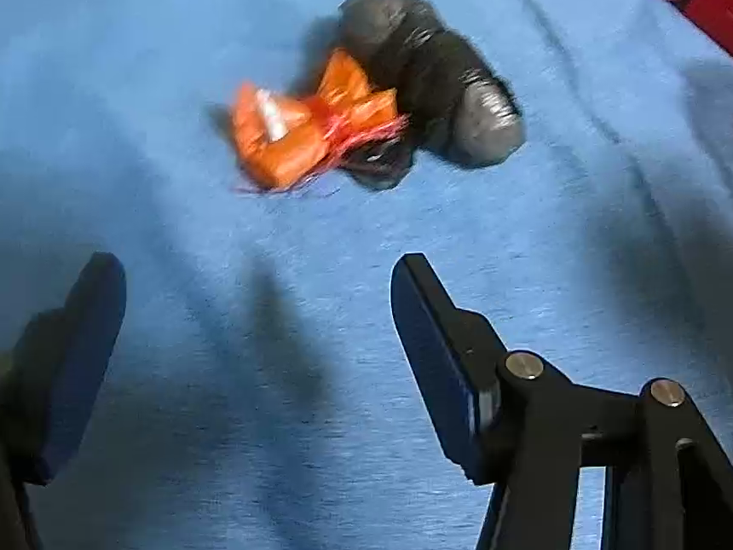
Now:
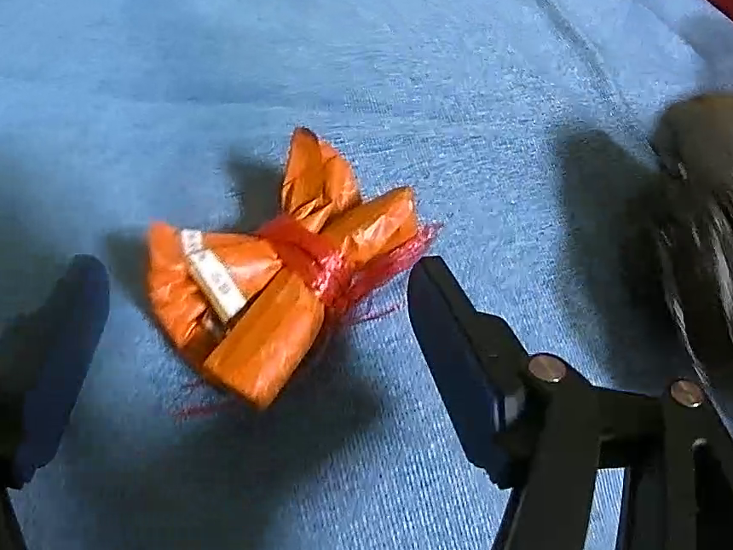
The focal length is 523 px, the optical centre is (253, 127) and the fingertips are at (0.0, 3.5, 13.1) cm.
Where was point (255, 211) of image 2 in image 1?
[304, 99]
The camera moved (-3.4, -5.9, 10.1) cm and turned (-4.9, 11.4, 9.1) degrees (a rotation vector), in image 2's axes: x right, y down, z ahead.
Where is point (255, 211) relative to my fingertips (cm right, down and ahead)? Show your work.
In image 1: (304, 99)
Lens distortion: small
Corrected for the turn = (304, 99) rotated by (4.9, -11.4, -9.1) degrees = (191, 54)
Shift in y = 54 - 211 = -157 px
Pixels from centre = 54 - 127 = -73 px
Depth = (focal length · move down - pixels from centre · move ahead) / shift = (523 · (-5.9) - (-73) · 10.1) / (-157) = (-3085.7 - (-737.3)) / (-157) = -2348.4 / (-157) = 15.0 cm
Right of the camera = (x - centre x) · depth / focal length = (255 - 253) · 15.0 / 523 = 0.1 cm
Down from the camera = (y - centre y) · depth / focal length = (211 - 127) · 15.0 / 523 = 2.4 cm
From the fingertips = (right, down, depth) - fingertips = (0.1, 2.4, 15.0) - (0.0, 3.5, 13.1) = (0.1, -1.1, 1.9) cm
Between the fingers? no
